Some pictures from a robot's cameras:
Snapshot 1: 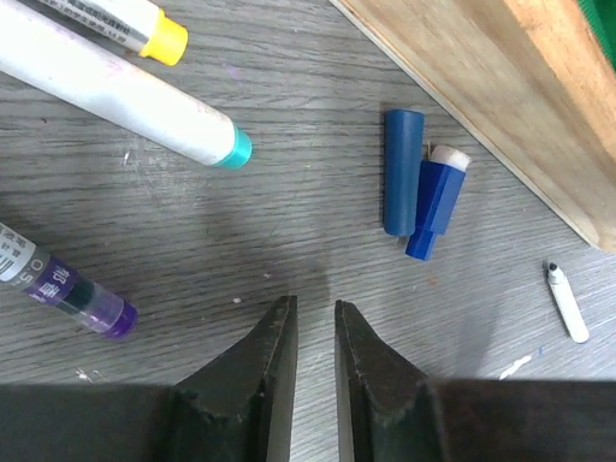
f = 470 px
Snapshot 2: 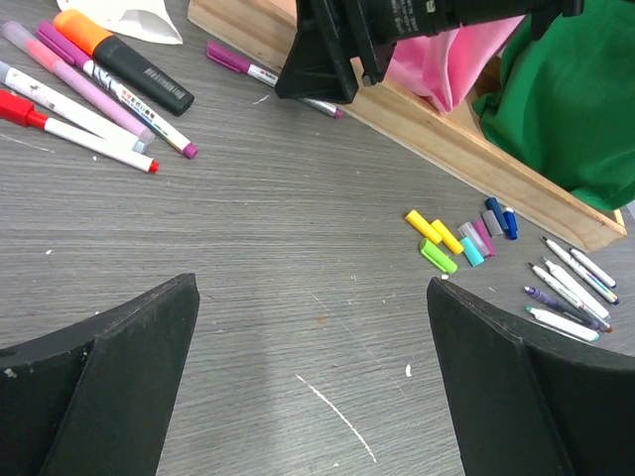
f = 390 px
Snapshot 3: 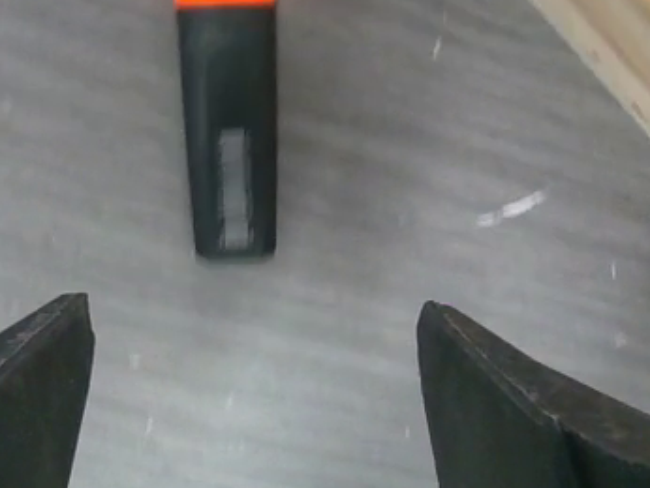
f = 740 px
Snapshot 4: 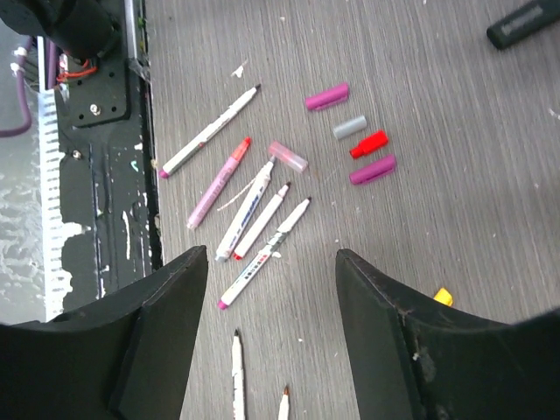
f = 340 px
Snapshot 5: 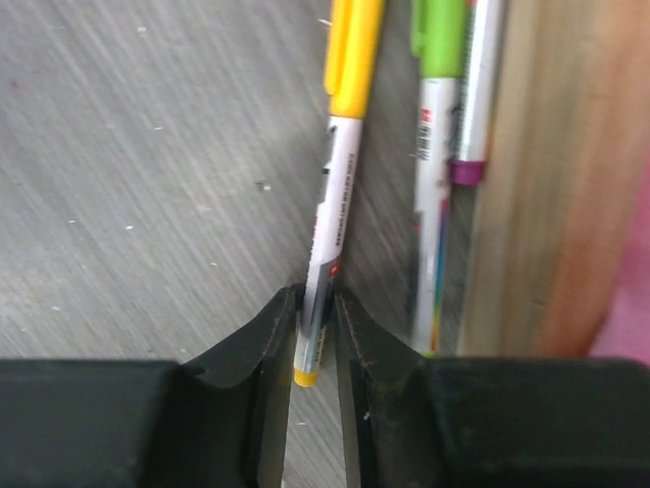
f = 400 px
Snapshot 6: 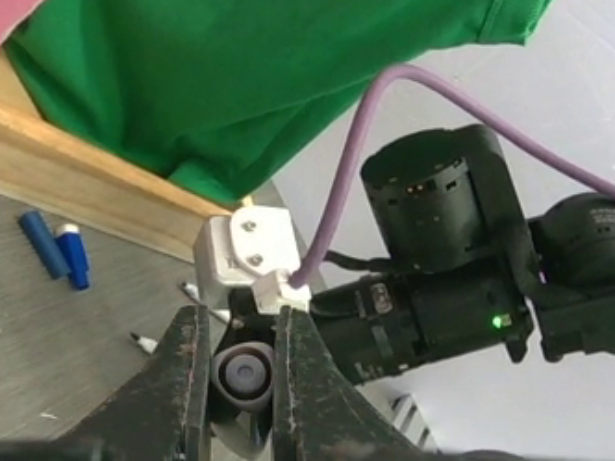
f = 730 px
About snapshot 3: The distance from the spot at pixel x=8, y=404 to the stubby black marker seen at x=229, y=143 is 12 cm.
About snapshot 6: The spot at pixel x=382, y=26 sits 41 cm from the camera.
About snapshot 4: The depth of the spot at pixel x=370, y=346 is 10 cm.
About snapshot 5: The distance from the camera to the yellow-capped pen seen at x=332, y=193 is 13 cm.
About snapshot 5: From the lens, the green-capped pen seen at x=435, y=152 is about 12 cm away.
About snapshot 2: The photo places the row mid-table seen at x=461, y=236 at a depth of 41 cm.
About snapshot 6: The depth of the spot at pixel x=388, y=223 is 36 cm.
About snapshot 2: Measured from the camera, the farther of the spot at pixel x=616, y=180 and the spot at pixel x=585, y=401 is the spot at pixel x=616, y=180.
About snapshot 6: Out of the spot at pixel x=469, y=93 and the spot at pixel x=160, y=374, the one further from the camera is the spot at pixel x=469, y=93.
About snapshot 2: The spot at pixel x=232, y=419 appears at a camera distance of 23 cm.
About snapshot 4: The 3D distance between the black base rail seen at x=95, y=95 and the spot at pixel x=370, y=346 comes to 39 cm.
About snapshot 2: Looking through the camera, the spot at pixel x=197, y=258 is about 26 cm away.
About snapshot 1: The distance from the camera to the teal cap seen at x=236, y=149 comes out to 11 cm.
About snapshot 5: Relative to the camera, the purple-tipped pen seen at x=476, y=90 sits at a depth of 12 cm.
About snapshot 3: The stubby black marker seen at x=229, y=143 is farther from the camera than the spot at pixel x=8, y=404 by 11 cm.
